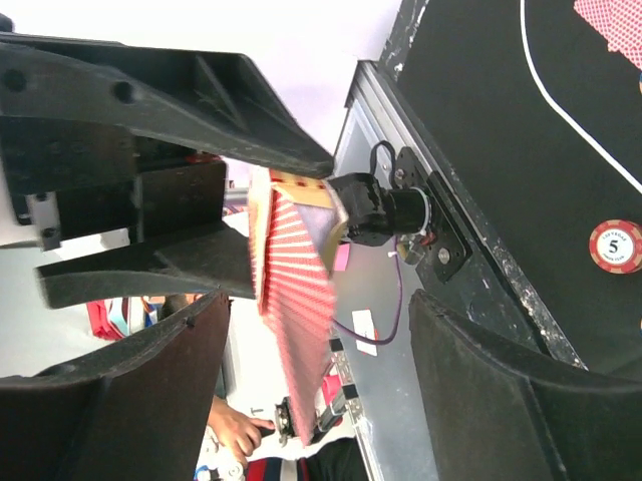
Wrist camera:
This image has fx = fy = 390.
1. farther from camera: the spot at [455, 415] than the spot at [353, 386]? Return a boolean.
false
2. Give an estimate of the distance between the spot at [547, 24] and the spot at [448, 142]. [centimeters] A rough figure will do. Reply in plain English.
It comes to 16 cm.
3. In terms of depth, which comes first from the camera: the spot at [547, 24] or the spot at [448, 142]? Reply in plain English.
The spot at [547, 24] is nearer the lens.
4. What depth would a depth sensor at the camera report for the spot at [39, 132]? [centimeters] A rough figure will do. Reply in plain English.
15 cm, roughly.
